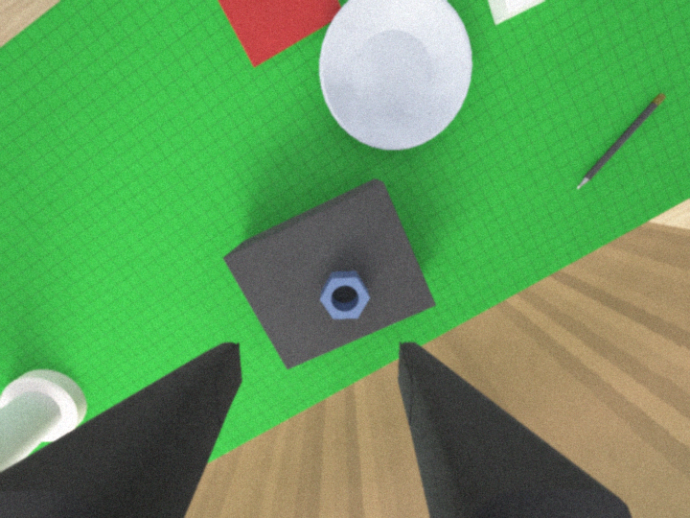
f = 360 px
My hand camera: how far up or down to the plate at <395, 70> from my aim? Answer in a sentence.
In the wrist view, the vertical jog that puts the tool tip in line with the plate is 16.7cm up.
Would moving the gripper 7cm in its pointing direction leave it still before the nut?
yep
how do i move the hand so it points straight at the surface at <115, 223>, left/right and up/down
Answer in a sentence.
To line the gripper up with the surface at <115, 223>, it should move 24.3cm left and 1.4cm up.
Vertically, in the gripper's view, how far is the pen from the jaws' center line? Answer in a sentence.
According to the wrist camera, the pen sits relative to the claw's center line at 10.3cm up.
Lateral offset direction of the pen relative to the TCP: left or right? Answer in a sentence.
With the gripper as reference, the pen sits to the right.
